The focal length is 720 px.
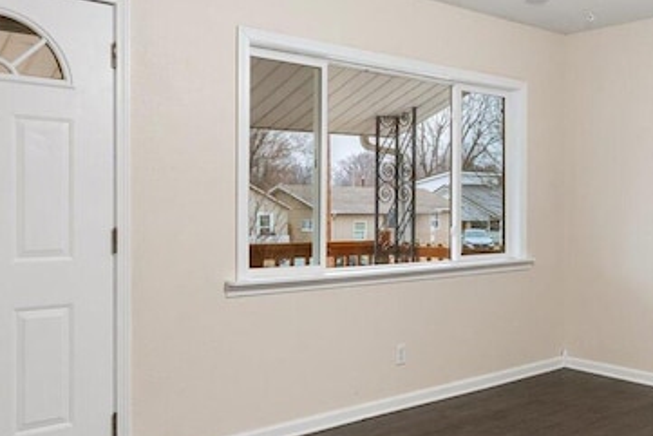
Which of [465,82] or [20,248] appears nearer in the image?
[20,248]

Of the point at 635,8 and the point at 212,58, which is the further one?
the point at 635,8

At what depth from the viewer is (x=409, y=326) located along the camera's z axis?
435 centimetres

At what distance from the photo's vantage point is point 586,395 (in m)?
4.47

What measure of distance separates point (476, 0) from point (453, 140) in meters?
0.90

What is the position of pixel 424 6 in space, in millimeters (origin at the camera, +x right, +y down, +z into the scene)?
(608, -1306, 4427)

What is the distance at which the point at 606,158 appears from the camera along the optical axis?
5.02m

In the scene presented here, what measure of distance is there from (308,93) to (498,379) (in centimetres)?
232

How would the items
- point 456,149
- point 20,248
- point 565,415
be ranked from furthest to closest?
point 456,149 → point 565,415 → point 20,248

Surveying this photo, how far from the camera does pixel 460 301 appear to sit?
15.2 feet

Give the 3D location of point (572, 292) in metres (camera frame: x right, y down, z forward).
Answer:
(1.86, 0.56, 5.24)

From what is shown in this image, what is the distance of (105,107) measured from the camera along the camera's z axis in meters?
3.26

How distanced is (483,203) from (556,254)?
77 centimetres

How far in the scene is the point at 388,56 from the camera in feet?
13.9

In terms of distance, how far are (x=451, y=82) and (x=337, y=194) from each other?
1.16 meters

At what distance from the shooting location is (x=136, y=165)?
11.0ft

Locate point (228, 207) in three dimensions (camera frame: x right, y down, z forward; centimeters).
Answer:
(-47, -5, 366)

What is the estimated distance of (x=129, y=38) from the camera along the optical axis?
334cm

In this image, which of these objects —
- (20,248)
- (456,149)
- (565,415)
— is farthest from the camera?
(456,149)

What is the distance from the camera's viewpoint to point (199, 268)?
355 cm

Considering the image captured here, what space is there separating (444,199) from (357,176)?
2.49ft

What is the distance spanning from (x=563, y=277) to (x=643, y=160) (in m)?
1.07

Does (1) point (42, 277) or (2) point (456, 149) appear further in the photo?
(2) point (456, 149)
